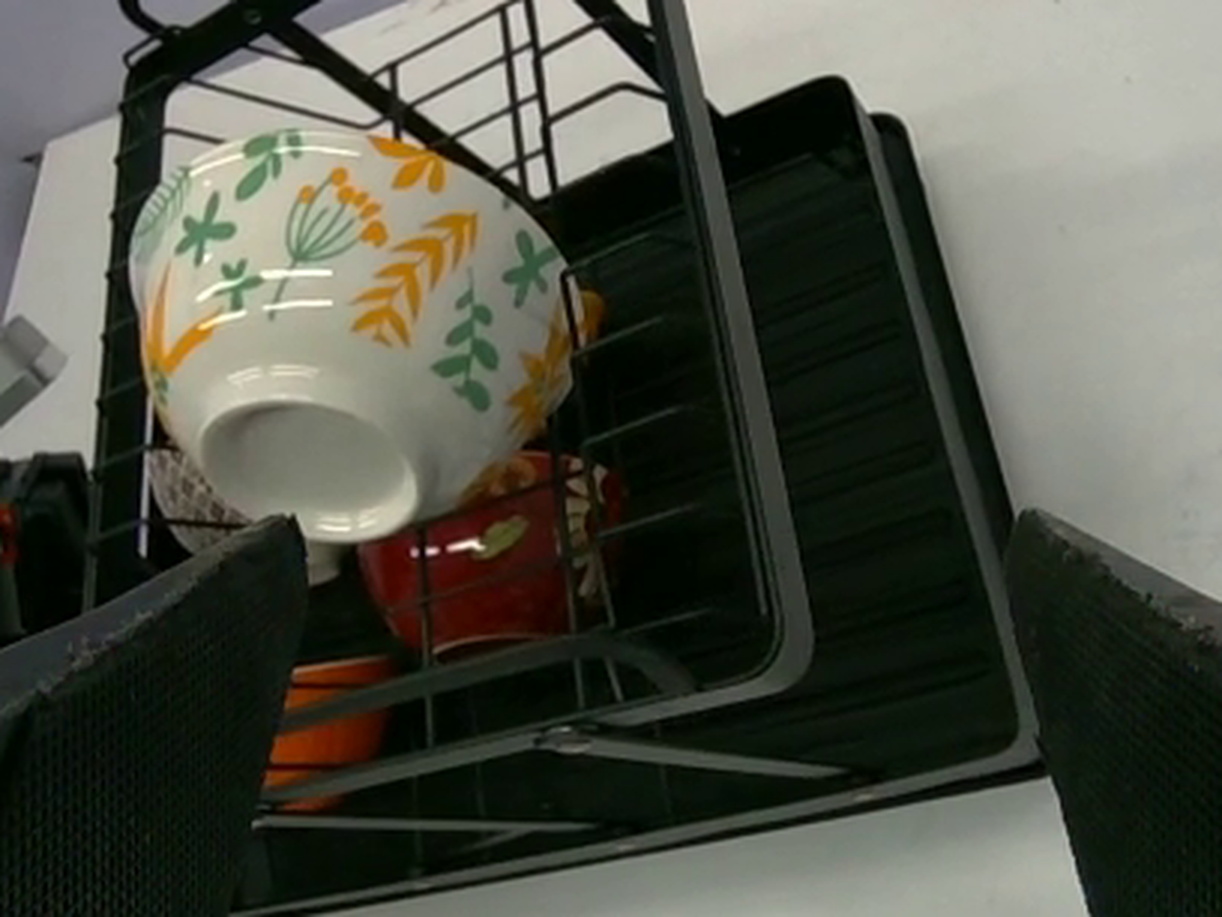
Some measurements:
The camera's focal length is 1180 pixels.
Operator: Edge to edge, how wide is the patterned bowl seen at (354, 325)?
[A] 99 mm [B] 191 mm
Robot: A
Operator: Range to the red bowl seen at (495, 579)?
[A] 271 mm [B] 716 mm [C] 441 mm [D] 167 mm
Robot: C
